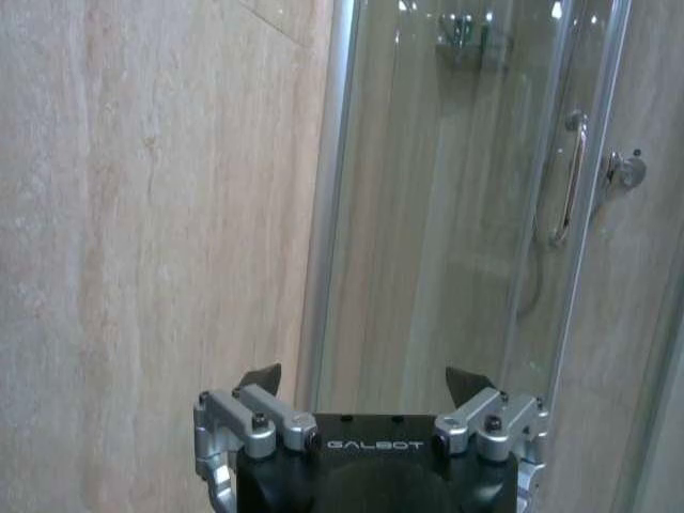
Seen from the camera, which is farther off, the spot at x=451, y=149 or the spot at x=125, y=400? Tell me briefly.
The spot at x=451, y=149.
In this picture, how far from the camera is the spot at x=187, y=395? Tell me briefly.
About 491 mm from the camera.
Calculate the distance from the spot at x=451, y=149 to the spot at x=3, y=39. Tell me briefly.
I get 546 mm.
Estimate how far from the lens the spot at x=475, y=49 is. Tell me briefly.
It's roughly 562 mm from the lens.
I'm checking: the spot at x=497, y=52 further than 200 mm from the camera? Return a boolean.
True
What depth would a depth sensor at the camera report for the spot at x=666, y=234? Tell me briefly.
1093 mm.
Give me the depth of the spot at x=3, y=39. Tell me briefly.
Roughly 274 mm.
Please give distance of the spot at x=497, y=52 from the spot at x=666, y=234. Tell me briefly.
967 mm or so.
